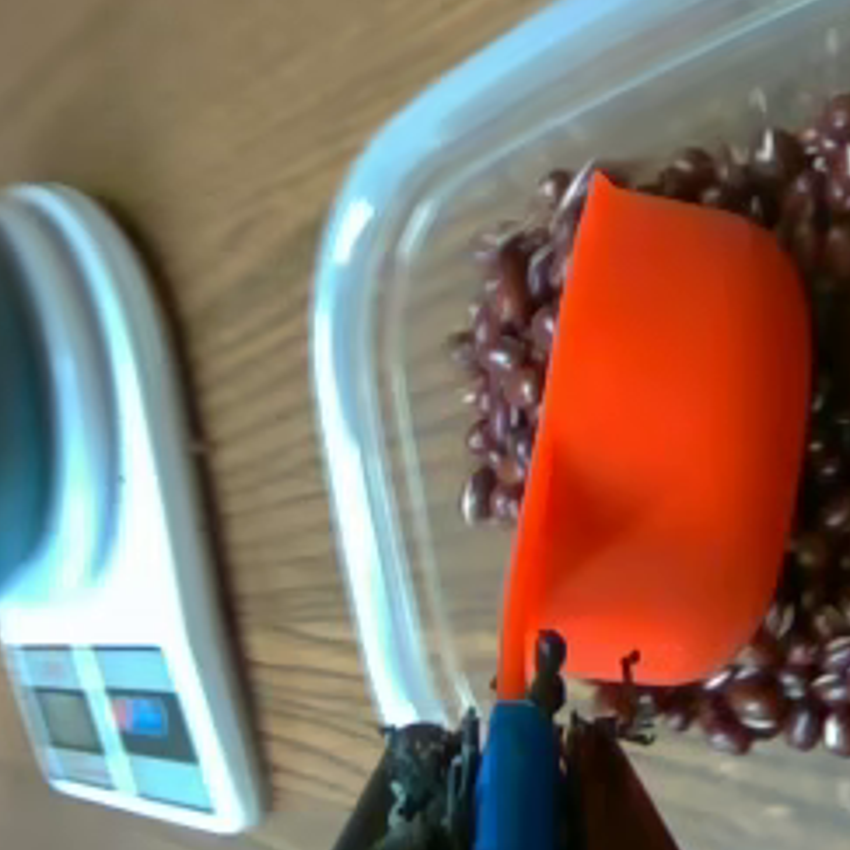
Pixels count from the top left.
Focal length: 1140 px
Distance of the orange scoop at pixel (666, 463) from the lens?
approx. 12.1 centimeters

